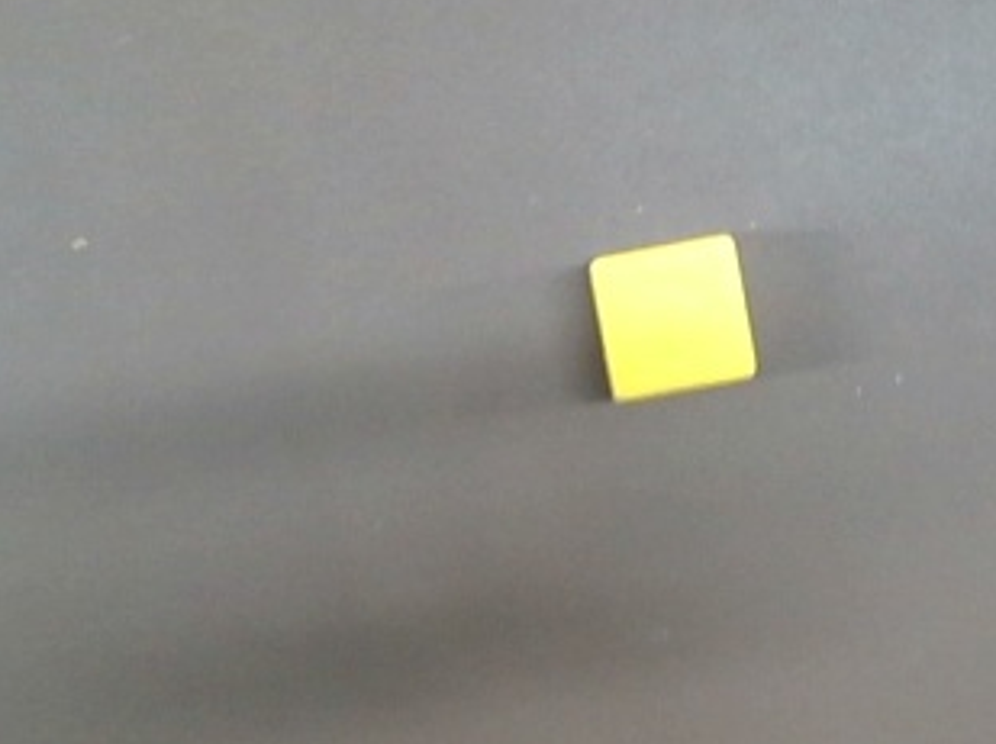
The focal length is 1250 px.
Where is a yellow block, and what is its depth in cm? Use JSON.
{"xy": [672, 301], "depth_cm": 43.2}
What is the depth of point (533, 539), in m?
0.489
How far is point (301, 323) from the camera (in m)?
0.475
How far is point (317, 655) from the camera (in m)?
0.499
